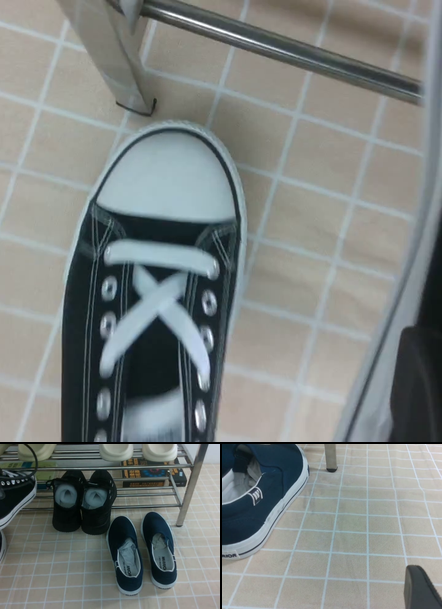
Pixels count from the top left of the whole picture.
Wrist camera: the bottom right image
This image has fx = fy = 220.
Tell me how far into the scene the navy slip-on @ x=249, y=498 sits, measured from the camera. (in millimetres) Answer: 285
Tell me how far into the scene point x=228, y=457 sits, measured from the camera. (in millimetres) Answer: 388
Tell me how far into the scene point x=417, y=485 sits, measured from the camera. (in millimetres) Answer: 426
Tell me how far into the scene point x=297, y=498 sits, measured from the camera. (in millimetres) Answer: 411
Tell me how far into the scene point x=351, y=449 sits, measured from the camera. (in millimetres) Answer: 561
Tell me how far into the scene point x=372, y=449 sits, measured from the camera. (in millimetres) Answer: 556
